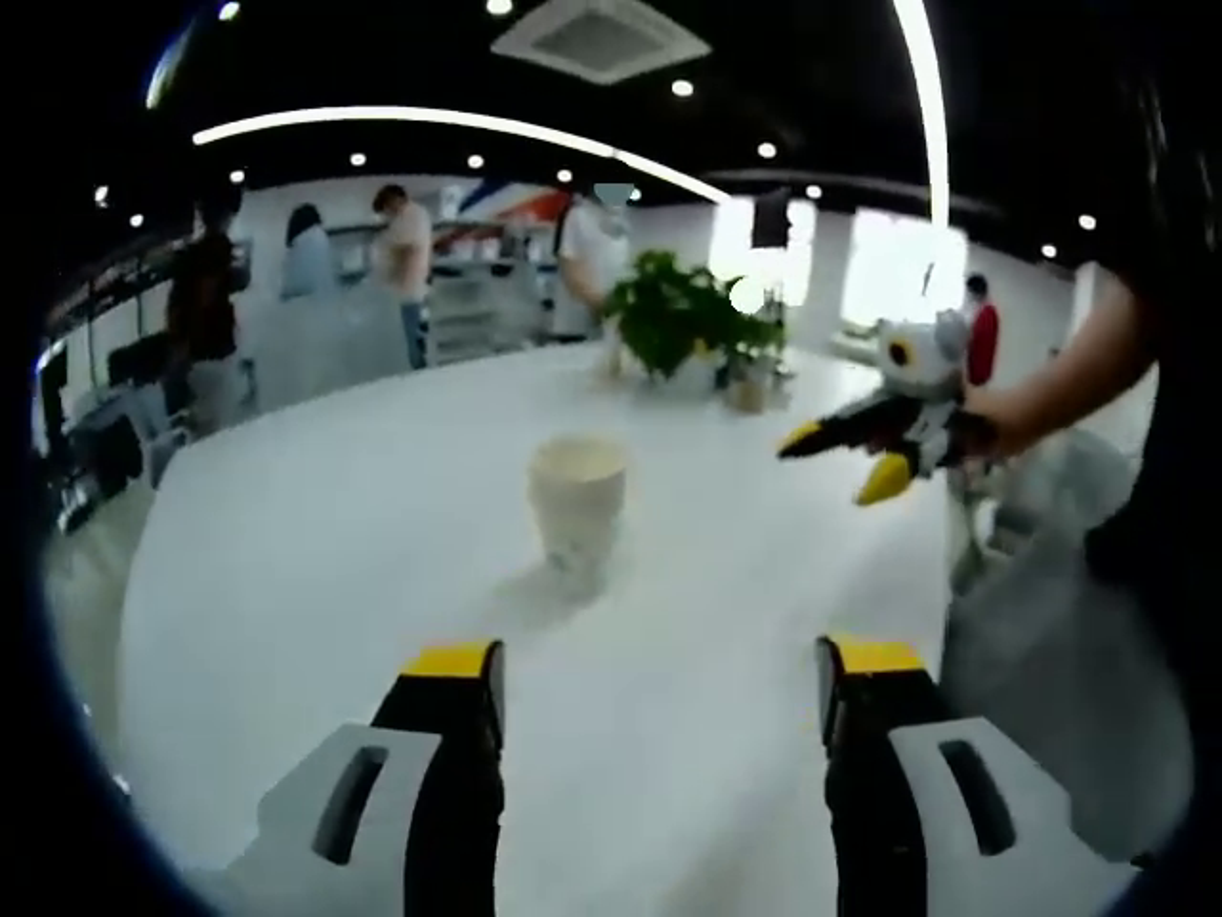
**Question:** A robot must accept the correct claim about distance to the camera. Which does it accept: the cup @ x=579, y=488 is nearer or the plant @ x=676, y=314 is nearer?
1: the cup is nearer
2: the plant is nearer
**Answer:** 1

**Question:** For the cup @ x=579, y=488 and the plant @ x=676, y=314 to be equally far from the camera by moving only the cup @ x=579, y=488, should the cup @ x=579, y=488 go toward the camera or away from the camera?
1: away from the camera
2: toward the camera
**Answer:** 1

